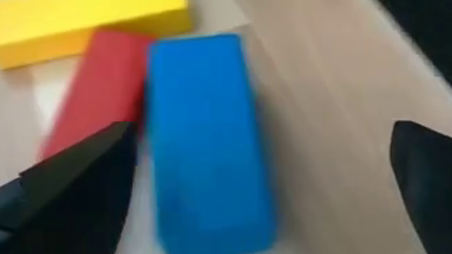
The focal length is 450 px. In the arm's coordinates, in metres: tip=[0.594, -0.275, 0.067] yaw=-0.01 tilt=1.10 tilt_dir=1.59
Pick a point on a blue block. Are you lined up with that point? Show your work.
Blue block: pixel (209, 144)
Where the gripper would land, going straight down: (267, 167)
Offset right in the picture ≈ -0.015 m
Offset up in the picture ≈ 0.007 m
Picture right, in the arm's axes = (cos(yaw), sin(yaw)) = (cos(-0.01), sin(-0.01)) = (1.000, -0.010)
Picture up, in the arm's axes = (-sin(yaw), cos(yaw)) = (0.010, 1.000)
Move = offset right × picture right + offset up × picture up = -0.015 × (1.000, -0.010) + 0.007 × (0.010, 1.000) = (-0.015, 0.007) m
Target = tip + move = (0.594, -0.275) + (-0.015, 0.007) = (0.579, -0.268) m
Length of the move = √((-0.015)² + 0.007²) = 0.017 m
Lined up (within 0.02 m)? 0.017 < 0.02, so yes
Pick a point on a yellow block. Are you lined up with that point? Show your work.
Yellow block: pixel (89, 16)
Where the gripper would land, going straight down: (267, 167)
Offset right in the picture ≈ -0.063 m
Offset up in the picture ≈ 0.067 m
Picture right, in the arm's axes = (cos(yaw), sin(yaw)) = (cos(-0.01), sin(-0.01)) = (1.000, -0.010)
Picture up, in the arm's axes = (-sin(yaw), cos(yaw)) = (0.010, 1.000)
Move = offset right × picture right + offset up × picture up = -0.063 × (1.000, -0.010) + 0.067 × (0.010, 1.000) = (-0.062, 0.068) m
Target = tip + move = (0.594, -0.275) + (-0.062, 0.068) = (0.532, -0.207) m
Length of the move = √((-0.062)² + 0.068²) = 0.092 m
Lined up (within 0.02 m)? 0.092 ≥ 0.02, so no
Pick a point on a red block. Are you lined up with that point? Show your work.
Red block: pixel (95, 94)
Where the gripper would land, going straight down: (267, 167)
Offset right in the picture ≈ -0.054 m
Offset up in the picture ≈ 0.033 m
Picture right, in the arm's axes = (cos(yaw), sin(yaw)) = (cos(-0.01), sin(-0.01)) = (1.000, -0.010)
Picture up, in the arm's axes = (-sin(yaw), cos(yaw)) = (0.010, 1.000)
Move = offset right × picture right + offset up × picture up = -0.054 × (1.000, -0.010) + 0.033 × (0.010, 1.000) = (-0.054, 0.034) m
Target = tip + move = (0.594, -0.275) + (-0.054, 0.034) = (0.540, -0.241) m
Length of the move = √((-0.054)² + 0.034²) = 0.064 m
Lined up (within 0.02 m)? 0.064 ≥ 0.02, so no
